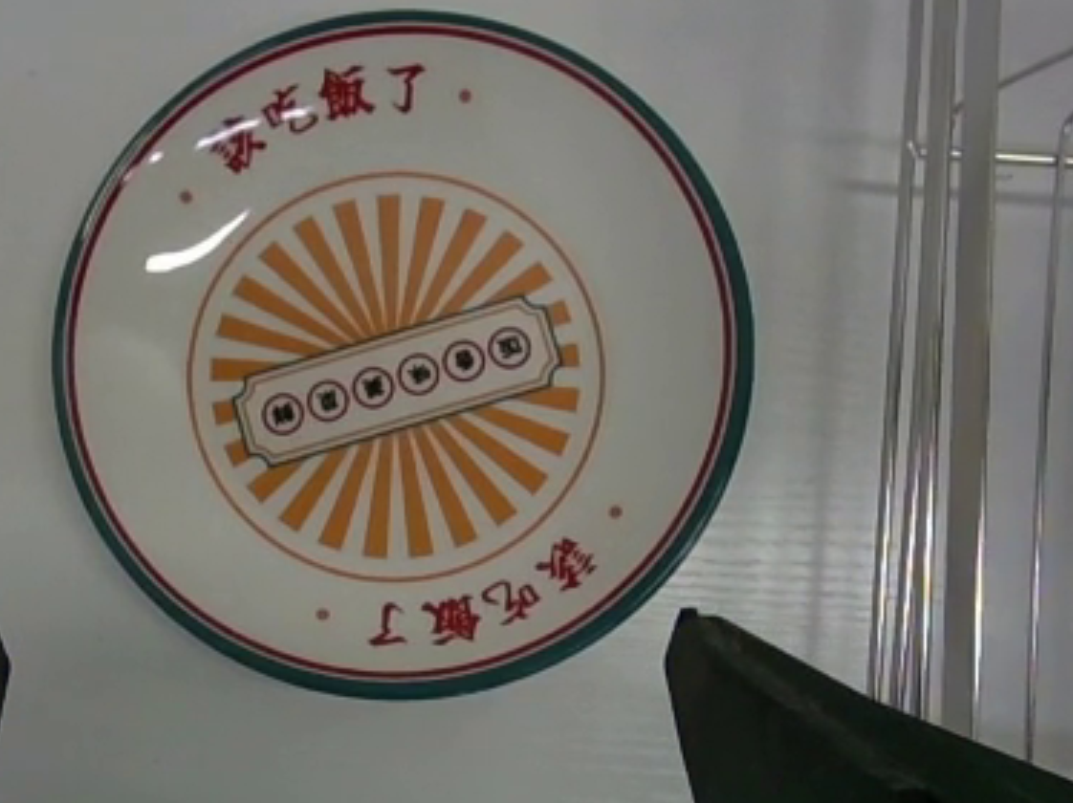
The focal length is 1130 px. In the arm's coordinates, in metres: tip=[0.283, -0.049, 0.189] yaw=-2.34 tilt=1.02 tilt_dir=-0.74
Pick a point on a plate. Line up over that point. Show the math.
Plate: at (405, 339)
Spot straight below the gripper: (385, 653)
Error right in the image ≈ 0.006 m
Error up in the image ≈ 0.094 m
Image right, in the arm's axes = (cos(yaw), sin(yaw)) = (cos(-2.34), sin(-2.34)) = (-0.696, -0.718)
Image up, in the arm's axes = (-sin(yaw), cos(yaw)) = (0.718, -0.696)
Move = error right × image right + error up × image up = 0.006 × (-0.696, -0.718) + 0.094 × (0.718, -0.696) = (0.063, -0.070) m
Target = tip + move = (0.283, -0.049) + (0.063, -0.070) = (0.346, -0.119) m
Length of the move = √(0.063² + (-0.070)²) = 0.094 m
Lined up already (within 0.02 m)? 0.094 ≥ 0.02, so no
